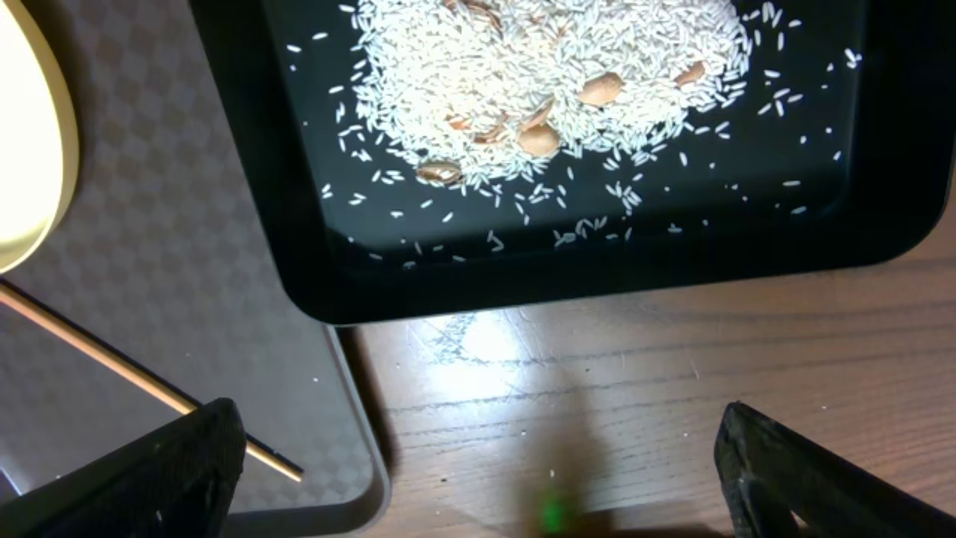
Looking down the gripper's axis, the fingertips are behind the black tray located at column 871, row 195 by 0.13 m.
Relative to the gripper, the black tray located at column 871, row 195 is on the right.
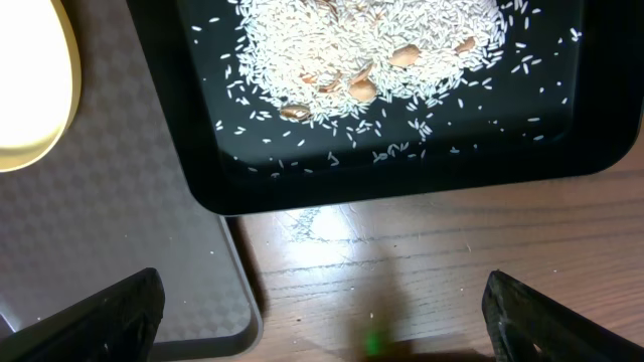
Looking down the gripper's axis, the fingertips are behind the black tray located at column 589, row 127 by 0.13 m.
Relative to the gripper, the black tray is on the right.
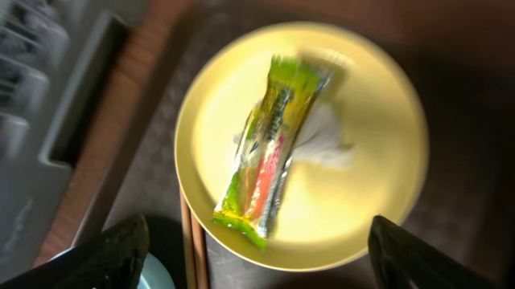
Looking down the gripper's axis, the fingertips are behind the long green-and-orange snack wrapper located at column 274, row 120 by 0.10 m.
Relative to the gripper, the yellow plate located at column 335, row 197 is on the right.
